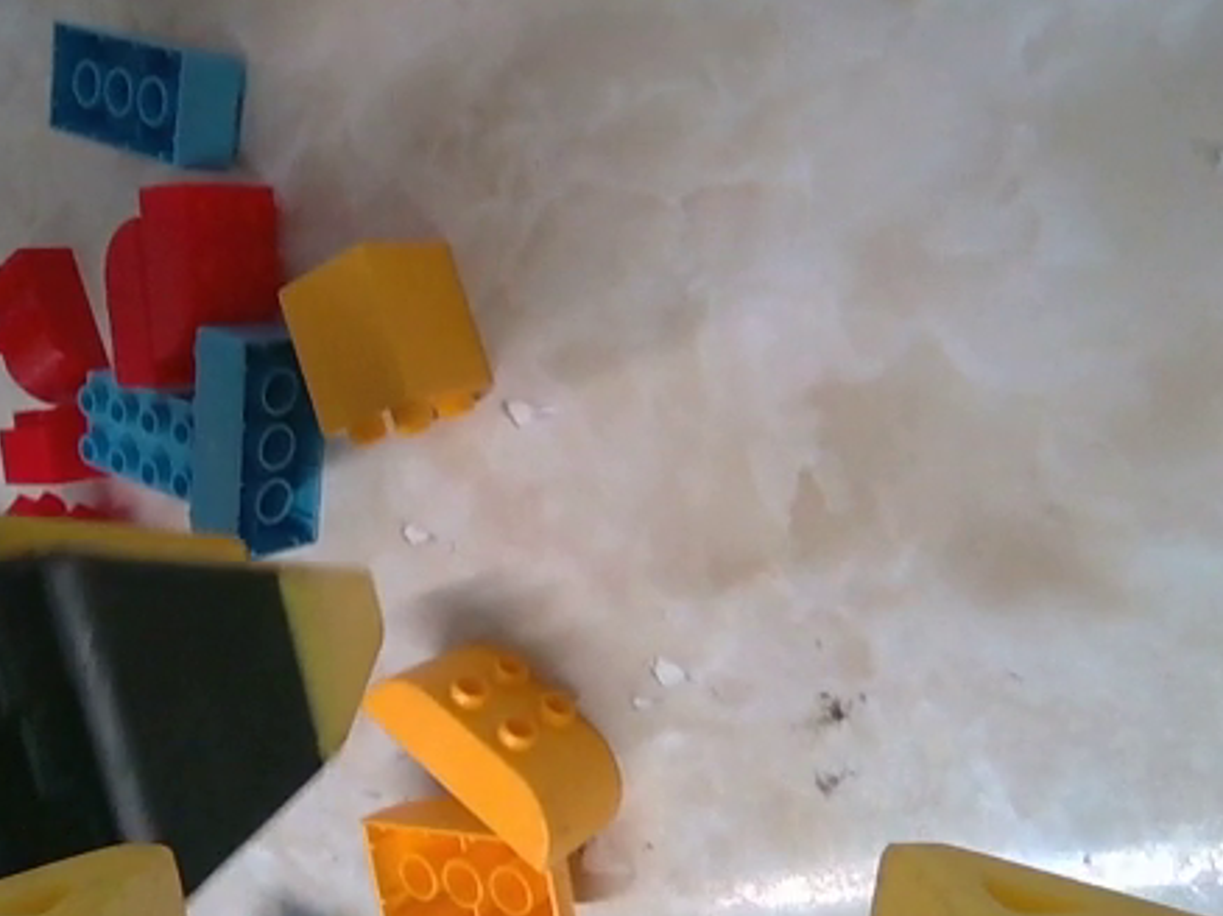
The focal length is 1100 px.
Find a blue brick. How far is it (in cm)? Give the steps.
Position in the image: (163, 101)
Edges: (134, 152), (155, 42)
Apparent span = √((155 − 134)² + (152 − 42)²) = 112 px
Physical span ≈ 3.1 cm
Distance = focal length × physical span / apparent span = 1100 × 3.1 / 112 = 30.4 cm
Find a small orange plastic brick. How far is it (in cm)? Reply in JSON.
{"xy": [448, 878], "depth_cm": 28.6}
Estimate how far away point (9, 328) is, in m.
0.371
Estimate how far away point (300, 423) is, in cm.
31.0
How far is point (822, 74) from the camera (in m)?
0.215
